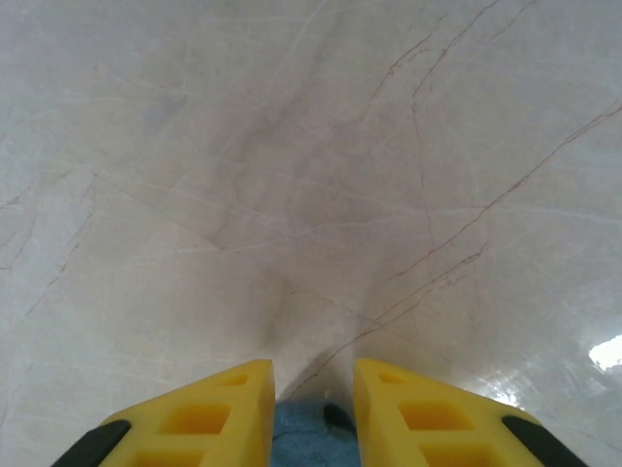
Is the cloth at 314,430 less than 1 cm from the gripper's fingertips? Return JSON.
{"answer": false}
